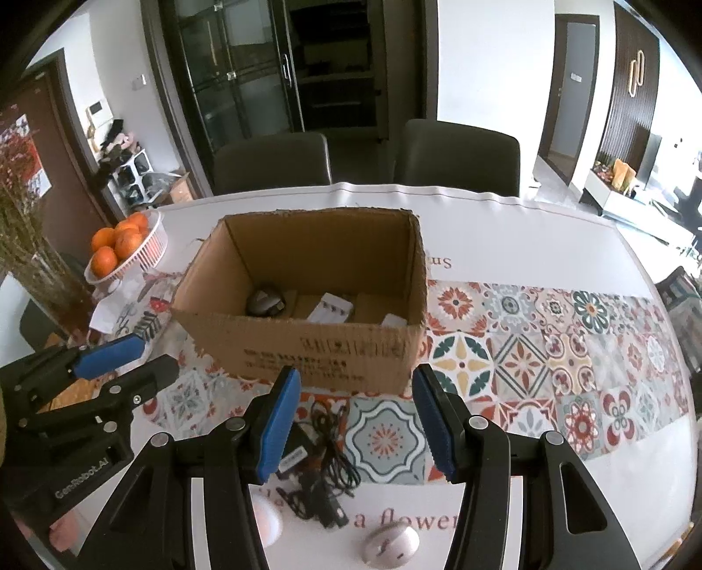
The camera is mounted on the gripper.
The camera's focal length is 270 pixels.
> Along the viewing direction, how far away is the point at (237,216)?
It's 29.4 cm away.
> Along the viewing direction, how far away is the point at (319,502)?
It's 21.4 cm away.
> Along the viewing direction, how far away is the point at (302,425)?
It's 28.4 cm away.
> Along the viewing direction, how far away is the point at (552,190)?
It's 198.0 cm away.
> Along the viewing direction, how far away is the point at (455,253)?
It's 44.1 cm away.
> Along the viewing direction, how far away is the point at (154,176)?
It's 130.4 cm away.
